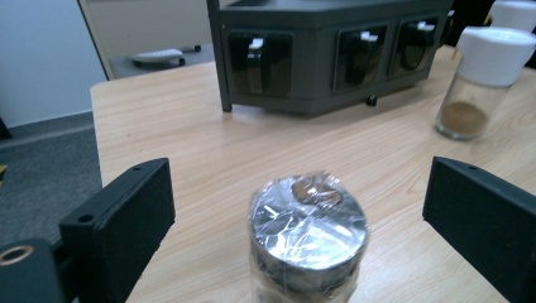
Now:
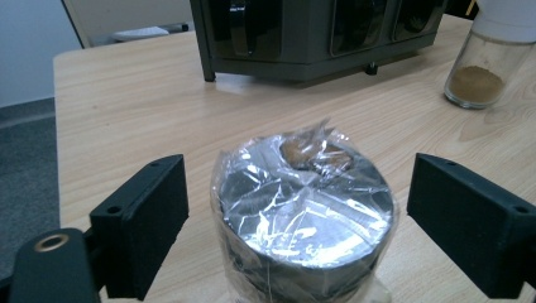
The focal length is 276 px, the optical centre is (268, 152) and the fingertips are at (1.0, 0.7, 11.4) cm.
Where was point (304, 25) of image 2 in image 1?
[310, 67]
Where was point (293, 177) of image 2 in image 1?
[300, 210]
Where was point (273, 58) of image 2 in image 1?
[284, 94]
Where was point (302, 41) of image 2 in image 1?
[309, 80]
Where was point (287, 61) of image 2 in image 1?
[296, 96]
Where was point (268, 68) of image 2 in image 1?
[279, 102]
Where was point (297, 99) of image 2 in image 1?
[304, 129]
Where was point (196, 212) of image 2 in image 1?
[220, 229]
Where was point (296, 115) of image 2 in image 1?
[303, 144]
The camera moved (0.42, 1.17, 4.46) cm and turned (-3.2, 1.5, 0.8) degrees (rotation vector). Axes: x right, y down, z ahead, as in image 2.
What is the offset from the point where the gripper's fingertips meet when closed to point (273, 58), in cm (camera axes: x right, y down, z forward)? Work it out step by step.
Same point in image 1: (284, 94)
Lens distortion: small
With the camera's turn undone = (284, 94) rotated by (3.2, -1.5, -0.8) degrees = (276, 78)
Parallax in y = 78 − 58 = 20 px
Pixels from centre = 78 − 152 = -74 px
Depth = (focal length × move down − pixels from centre × move ahead) ÷ parallax = (276 × 1.17 − (-74) × 4.46) ÷ 20 = (322.92 − (-330.04)) ÷ 20 = 652.96 ÷ 20 = 32.6 cm
Right of the camera = (x − centre x) × depth ÷ focal length = (273 − 268) × 32.6 ÷ 276 = 0.6 cm
Down from the camera = (y − centre y) × depth ÷ focal length = (58 − 152) × 32.6 ÷ 276 = -11.1 cm
Offset = (right, down, depth) − fingertips = (0.6, -11.1, 32.6) − (1.0, 0.7, 11.4) = (-0.4, -11.8, 21.2) cm
Between the fingers? no
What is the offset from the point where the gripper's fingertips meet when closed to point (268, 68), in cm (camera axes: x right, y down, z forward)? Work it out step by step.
Same point in image 1: (279, 102)
Lens distortion: small
With the camera's turn undone = (279, 102) rotated by (3.2, -1.5, -0.8) degrees = (271, 86)
Parallax in y = 86 − 68 = 18 px
Pixels from centre = 86 − 152 = -66 px
Depth = (focal length × move down − pixels from centre × move ahead) ÷ parallax = (276 × 1.17 − (-66) × 4.46) ÷ 18 = (322.92 − (-294.36)) ÷ 18 = 617.28 ÷ 18 = 34.3 cm
Right of the camera = (x − centre x) × depth ÷ focal length = (268 − 268) × 34.3 ÷ 276 = 0.0 cm
Down from the camera = (y − centre y) × depth ÷ focal length = (68 − 152) × 34.3 ÷ 276 = -10.4 cm
Offset = (right, down, depth) − fingertips = (0.0, -10.4, 34.3) − (1.0, 0.7, 11.4) = (-1.0, -11.1, 22.9) cm
Between the fingers? no
